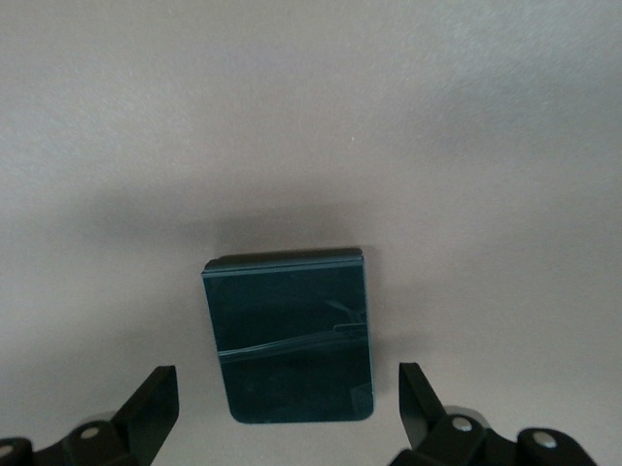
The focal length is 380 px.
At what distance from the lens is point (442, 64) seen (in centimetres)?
14.8

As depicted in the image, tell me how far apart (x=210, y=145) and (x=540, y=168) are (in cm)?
14.0

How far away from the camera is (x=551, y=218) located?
0.160 meters

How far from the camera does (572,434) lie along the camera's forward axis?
18.6 centimetres

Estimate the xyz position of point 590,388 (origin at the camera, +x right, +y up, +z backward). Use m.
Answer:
(0.133, -0.074, -0.179)

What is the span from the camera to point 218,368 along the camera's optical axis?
0.632 ft

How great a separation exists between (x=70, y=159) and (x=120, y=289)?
2.55 inches

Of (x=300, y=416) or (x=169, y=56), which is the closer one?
(x=169, y=56)

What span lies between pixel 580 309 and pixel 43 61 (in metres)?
0.260

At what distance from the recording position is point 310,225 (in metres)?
0.169

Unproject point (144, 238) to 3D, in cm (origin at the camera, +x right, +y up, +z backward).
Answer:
(-8.0, -0.2, -17.7)

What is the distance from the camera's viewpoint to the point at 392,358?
184 millimetres

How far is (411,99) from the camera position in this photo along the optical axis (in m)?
0.152

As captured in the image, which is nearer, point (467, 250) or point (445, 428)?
point (445, 428)

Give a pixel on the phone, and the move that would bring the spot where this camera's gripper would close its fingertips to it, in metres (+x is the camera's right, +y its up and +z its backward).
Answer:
[289, 335], offset (0.000, 0.016, 0.000)

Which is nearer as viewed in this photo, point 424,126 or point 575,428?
point 424,126

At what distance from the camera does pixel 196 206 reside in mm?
171

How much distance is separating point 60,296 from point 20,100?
0.093 m
